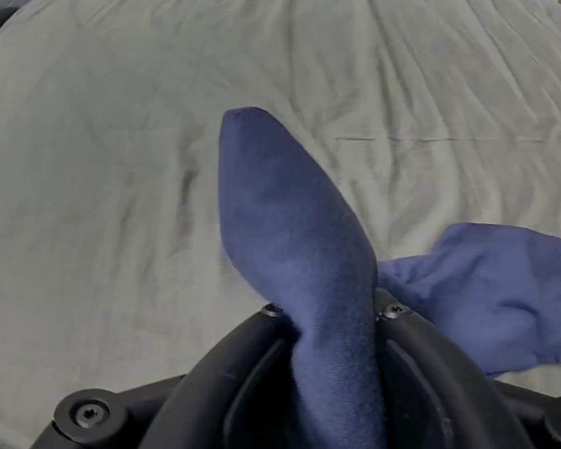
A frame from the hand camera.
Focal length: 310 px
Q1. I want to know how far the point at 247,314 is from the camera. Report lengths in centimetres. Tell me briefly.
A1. The distance from the camera to the point at 247,314 is 27.6 centimetres.

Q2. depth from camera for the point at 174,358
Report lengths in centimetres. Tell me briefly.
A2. Relative to the camera, the point at 174,358 sits at a depth of 25.9 centimetres.

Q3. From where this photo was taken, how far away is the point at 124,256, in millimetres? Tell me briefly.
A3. From the lens, the point at 124,256 is about 299 millimetres away.

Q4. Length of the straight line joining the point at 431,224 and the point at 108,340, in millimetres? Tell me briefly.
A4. The real-world distance between the point at 431,224 and the point at 108,340 is approximately 340 millimetres.

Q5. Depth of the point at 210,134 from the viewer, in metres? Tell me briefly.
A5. In camera coordinates, the point at 210,134 has a depth of 0.365 metres.

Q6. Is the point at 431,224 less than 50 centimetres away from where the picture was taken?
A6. yes

